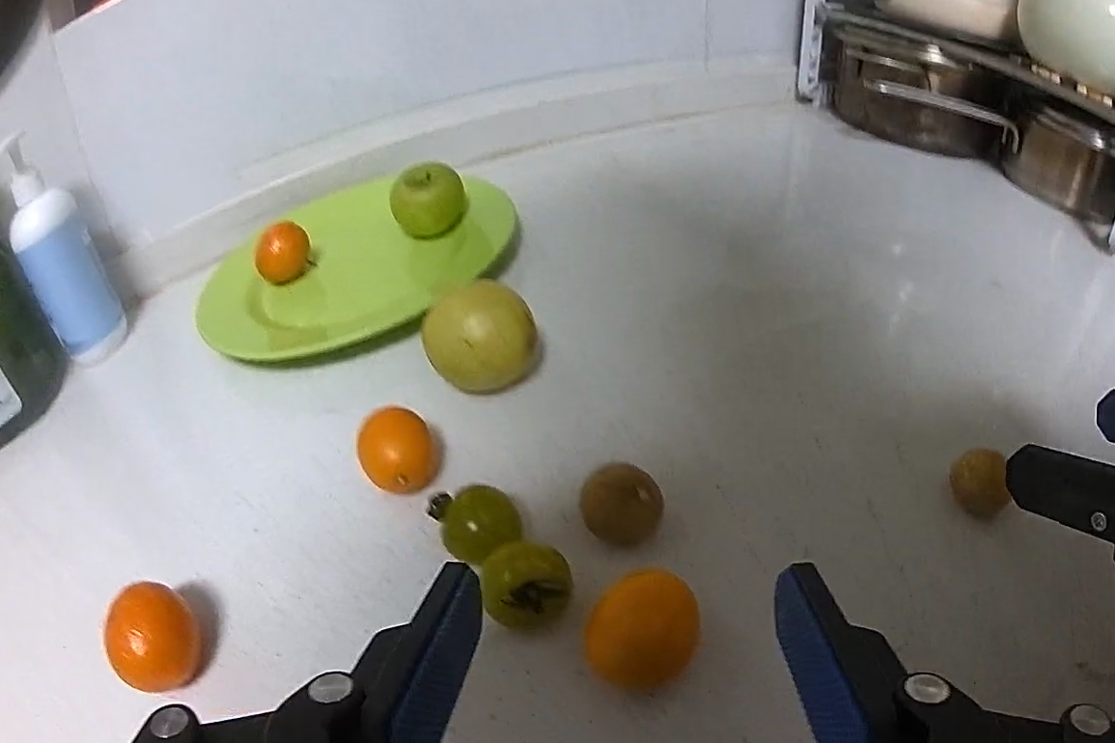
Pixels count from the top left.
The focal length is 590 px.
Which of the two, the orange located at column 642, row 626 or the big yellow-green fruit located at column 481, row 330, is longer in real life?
The big yellow-green fruit
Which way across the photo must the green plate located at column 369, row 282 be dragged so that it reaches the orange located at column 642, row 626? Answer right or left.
Right
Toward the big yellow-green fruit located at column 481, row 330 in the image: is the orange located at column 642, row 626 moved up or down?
Up
